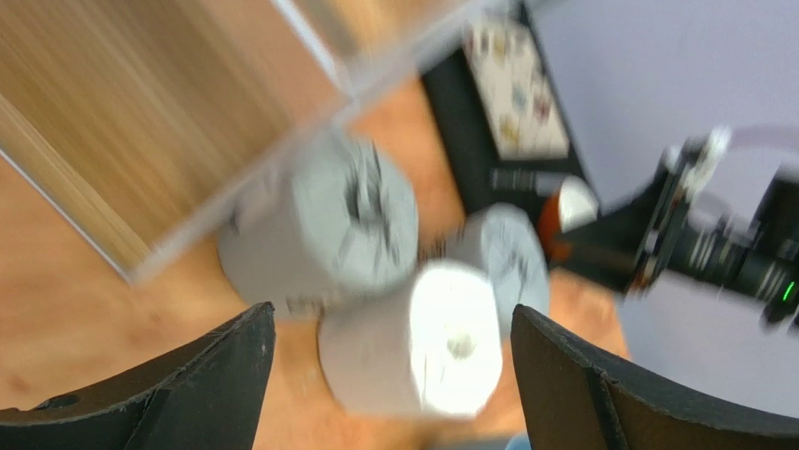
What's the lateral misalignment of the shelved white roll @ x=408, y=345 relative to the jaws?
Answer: right: 0.9 cm
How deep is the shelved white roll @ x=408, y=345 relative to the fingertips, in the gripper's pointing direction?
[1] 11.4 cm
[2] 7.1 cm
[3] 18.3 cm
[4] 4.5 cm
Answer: 2
